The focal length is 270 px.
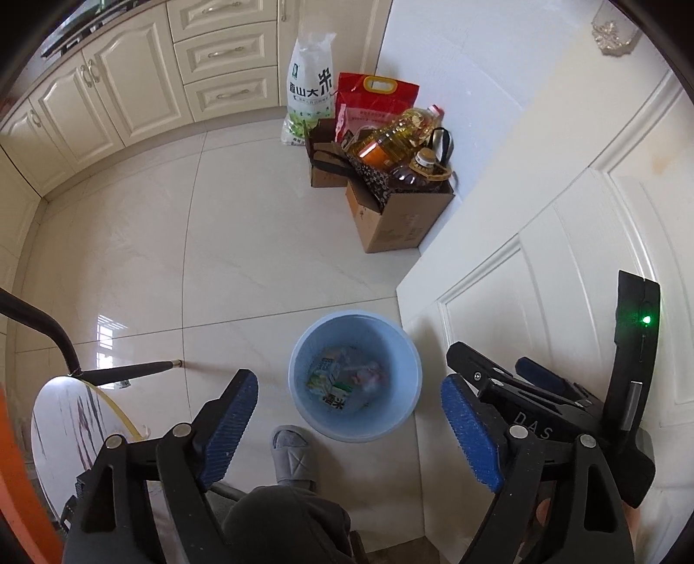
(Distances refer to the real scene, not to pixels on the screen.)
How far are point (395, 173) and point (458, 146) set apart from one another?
17.2 centimetres

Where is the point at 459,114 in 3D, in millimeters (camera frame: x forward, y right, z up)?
(474, 256, 433)

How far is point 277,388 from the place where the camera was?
2.223 feet

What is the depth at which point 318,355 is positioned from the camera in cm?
63.6

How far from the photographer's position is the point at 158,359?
64.8 cm

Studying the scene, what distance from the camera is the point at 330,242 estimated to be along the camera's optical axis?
0.83 meters

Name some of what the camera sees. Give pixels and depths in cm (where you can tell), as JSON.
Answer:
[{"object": "white door", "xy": [564, 282], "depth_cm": 21.9}, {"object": "light blue trash bin", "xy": [304, 404], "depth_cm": 46.2}, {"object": "chair", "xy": [70, 417]}, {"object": "cardboard box", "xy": [399, 217], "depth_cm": 66.3}]

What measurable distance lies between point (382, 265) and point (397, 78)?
677 mm

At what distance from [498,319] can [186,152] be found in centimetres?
125.8

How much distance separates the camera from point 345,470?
616 millimetres

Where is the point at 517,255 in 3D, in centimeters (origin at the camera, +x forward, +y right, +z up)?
(30.4, 22.2, 6.3)

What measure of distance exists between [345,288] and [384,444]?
0.45m

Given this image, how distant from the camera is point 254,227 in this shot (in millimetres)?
813

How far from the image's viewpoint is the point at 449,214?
64.0cm

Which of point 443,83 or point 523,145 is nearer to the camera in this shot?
point 523,145

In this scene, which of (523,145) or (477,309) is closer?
(523,145)

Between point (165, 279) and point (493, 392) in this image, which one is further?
point (165, 279)

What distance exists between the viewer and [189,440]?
0.07m
